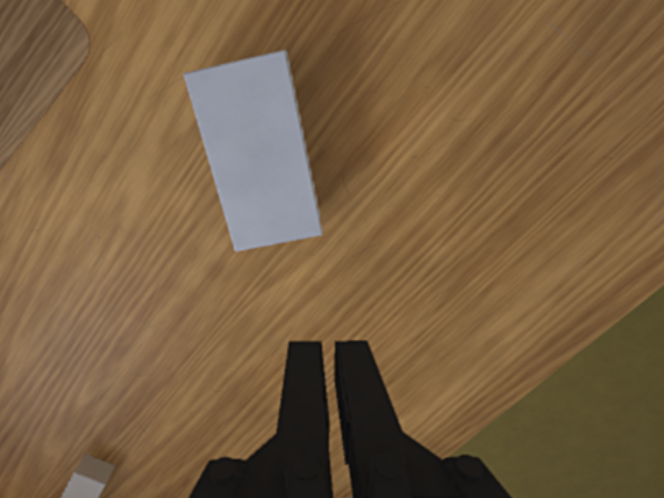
distance from camera to the spot at <67, 455>? Measure in inches.
Answer:
12.7 in
What's the depth to the box seen at <256, 148>? Measure in inches.
Answer:
7.5 in
Please report how much more distance separates the camera from the block seen at <80, 495> than from the spot at <75, 40>. Measure in inches.
Answer:
4.9 in
